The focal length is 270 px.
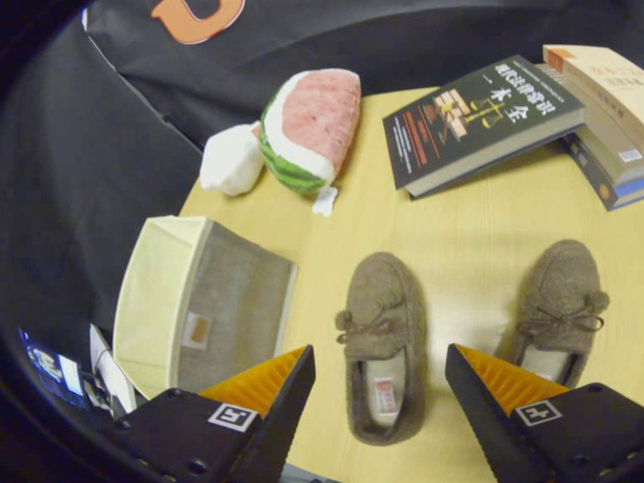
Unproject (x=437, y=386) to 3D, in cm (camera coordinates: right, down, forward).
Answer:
(10.9, 17.9, 22.9)

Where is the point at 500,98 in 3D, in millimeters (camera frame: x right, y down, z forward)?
(210, -208, 240)

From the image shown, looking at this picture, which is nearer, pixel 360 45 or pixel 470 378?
pixel 470 378

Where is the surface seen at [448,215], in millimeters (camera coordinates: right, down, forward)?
(156, -37, 314)

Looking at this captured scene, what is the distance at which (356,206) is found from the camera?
39.6 cm

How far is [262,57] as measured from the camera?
552 millimetres

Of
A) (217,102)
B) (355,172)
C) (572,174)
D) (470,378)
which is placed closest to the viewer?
(470,378)

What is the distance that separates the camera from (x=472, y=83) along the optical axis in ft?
0.921

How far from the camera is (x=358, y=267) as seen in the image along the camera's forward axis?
28.8 centimetres

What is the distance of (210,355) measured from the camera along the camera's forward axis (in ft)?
0.857

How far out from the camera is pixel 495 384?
3.18 inches

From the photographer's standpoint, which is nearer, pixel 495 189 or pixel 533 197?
pixel 533 197

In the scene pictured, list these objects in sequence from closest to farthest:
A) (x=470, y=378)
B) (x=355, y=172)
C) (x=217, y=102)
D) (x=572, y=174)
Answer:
(x=470, y=378) → (x=572, y=174) → (x=355, y=172) → (x=217, y=102)

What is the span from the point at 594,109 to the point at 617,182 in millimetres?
113

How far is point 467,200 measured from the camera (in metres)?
0.308

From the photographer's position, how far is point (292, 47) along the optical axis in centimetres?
50.9

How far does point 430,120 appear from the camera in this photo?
32.0cm

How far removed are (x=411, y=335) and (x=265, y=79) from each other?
0.780 metres

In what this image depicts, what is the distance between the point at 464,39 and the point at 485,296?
1.895 ft

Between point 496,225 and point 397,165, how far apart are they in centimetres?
15.9

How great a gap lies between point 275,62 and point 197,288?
659 mm

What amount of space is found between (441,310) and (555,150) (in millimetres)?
309

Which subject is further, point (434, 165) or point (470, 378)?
point (434, 165)
